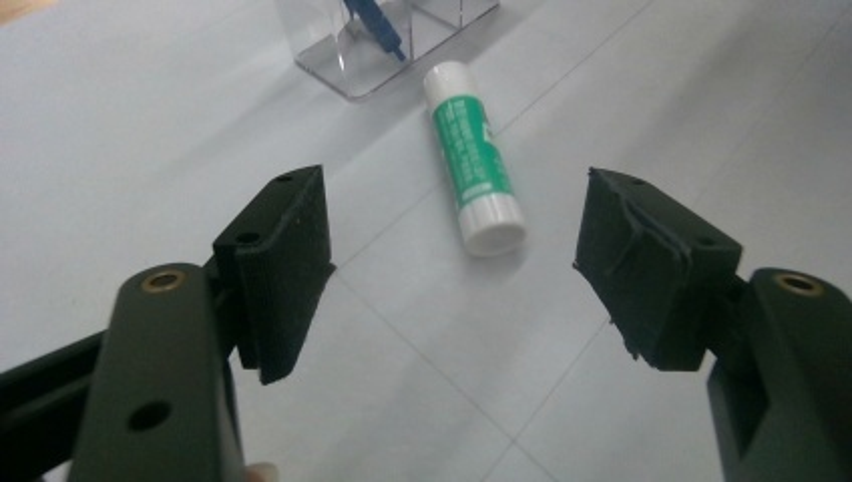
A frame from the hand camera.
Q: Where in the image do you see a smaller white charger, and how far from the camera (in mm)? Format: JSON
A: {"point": null, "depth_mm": null}
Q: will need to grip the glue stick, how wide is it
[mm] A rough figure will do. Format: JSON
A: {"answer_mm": 22}
